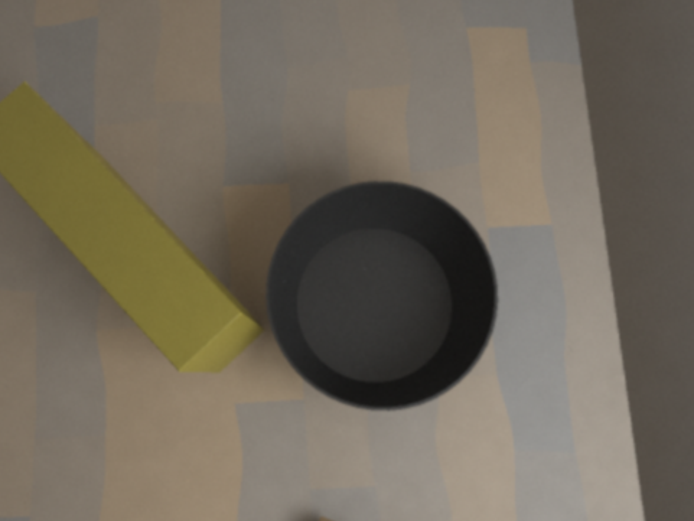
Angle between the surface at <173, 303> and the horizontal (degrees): 0
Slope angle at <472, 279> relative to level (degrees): 76
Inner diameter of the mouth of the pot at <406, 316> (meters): 0.147
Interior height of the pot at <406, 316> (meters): 0.065
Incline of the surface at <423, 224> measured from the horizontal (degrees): 70
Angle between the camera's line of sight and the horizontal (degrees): 79
